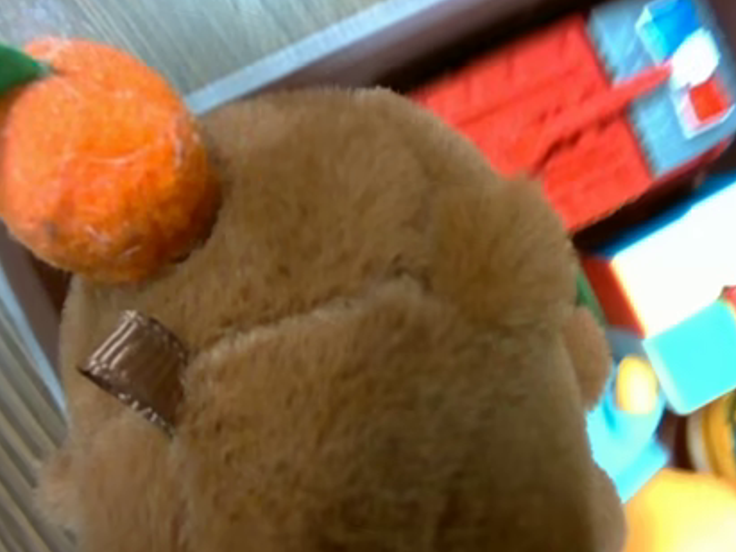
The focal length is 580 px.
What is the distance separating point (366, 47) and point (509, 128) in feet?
0.131

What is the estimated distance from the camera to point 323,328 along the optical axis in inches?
2.44

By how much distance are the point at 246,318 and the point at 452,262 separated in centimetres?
2.4

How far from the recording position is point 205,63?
20.1cm

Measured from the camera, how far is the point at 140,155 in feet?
0.191

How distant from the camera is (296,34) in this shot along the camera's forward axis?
0.659 ft

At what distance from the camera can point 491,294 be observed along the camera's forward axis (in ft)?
0.214

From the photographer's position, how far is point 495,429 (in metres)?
0.062

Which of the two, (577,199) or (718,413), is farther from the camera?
(718,413)

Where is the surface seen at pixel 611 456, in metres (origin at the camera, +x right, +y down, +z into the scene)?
(0.068, 0.050, 0.160)

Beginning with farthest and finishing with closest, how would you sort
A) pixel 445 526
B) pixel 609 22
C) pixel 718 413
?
pixel 718 413, pixel 609 22, pixel 445 526

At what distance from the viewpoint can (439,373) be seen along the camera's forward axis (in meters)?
0.062

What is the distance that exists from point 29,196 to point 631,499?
16.6 centimetres

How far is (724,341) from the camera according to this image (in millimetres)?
155

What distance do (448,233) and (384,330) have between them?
1.4 cm

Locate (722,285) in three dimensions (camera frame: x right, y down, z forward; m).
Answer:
(0.095, 0.003, 0.155)

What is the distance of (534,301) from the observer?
0.218ft

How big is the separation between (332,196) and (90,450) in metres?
0.040

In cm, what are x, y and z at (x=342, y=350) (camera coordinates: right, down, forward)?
(-0.3, 0.8, 6.1)

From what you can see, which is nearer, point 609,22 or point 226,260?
point 226,260

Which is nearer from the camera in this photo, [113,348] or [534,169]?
[113,348]

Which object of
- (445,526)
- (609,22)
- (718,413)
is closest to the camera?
(445,526)
